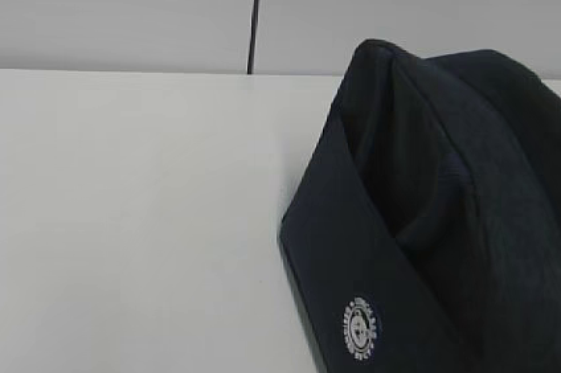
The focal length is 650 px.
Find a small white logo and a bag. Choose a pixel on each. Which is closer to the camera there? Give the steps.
Small white logo: at (359, 320), depth ≈ 39.7 cm
Bag: at (453, 236), depth ≈ 31.8 cm
Depths: 31.8 < 39.7
Answer: bag
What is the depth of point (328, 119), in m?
0.464
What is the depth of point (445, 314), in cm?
31.7
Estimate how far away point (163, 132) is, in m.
0.671
